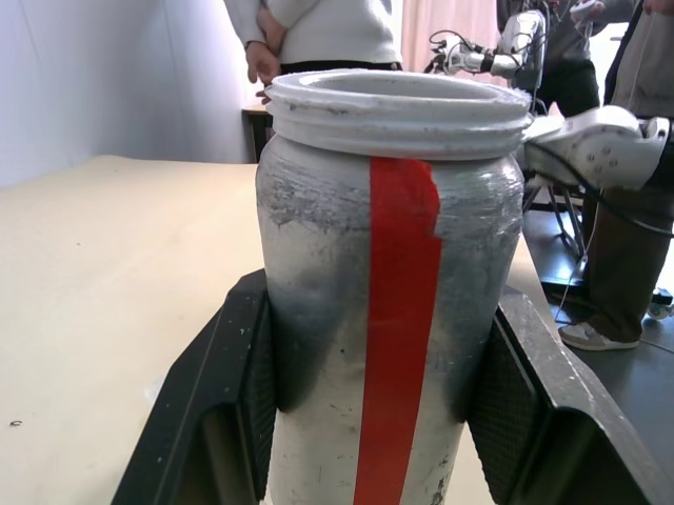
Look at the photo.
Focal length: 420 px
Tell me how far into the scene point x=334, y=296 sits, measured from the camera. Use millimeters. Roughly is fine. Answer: 63 millimetres
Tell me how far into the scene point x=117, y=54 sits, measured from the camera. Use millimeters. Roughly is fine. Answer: 829 millimetres
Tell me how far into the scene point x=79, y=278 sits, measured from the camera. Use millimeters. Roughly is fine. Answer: 373 millimetres
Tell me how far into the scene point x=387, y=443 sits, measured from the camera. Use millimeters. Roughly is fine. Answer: 75 millimetres
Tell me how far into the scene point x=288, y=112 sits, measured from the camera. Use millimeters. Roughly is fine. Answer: 61 millimetres
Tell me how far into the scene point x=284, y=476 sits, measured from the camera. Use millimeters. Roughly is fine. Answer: 90 millimetres
